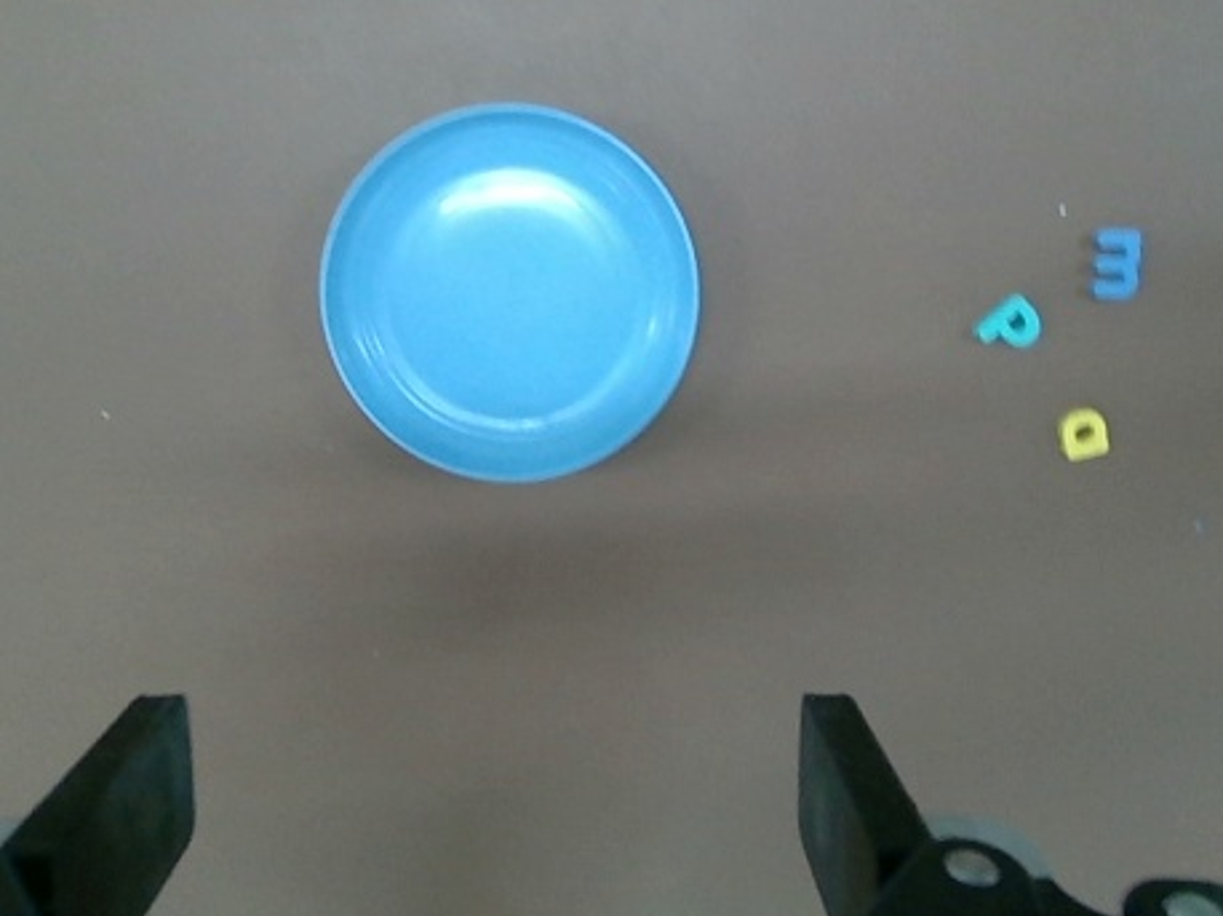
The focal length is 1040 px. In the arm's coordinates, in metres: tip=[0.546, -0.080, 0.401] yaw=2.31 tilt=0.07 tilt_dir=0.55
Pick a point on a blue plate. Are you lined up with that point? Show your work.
Blue plate: pixel (511, 263)
Going straight down, the gripper lands at: (554, 324)
Gap right in the image ≈ -0.023 m
Gap up in the image ≈ 0.033 m
Image right, in the arm's axes = (cos(yaw), sin(yaw)) = (cos(2.31), sin(2.31)) = (-0.674, 0.739)
Image up, in the arm's axes = (-sin(yaw), cos(yaw)) = (-0.739, -0.674)
Move = gap right × image right + gap up × image up = -0.023 × (-0.674, 0.739) + 0.033 × (-0.739, -0.674) = (-0.009, -0.039) m
Target = tip + move = (0.546, -0.080) + (-0.009, -0.039) = (0.537, -0.119) m
Distance to move = √((-0.009)² + (-0.039)²) = 0.040 m
Lined up (within 0.02 m)? 0.040 ≥ 0.02, so no
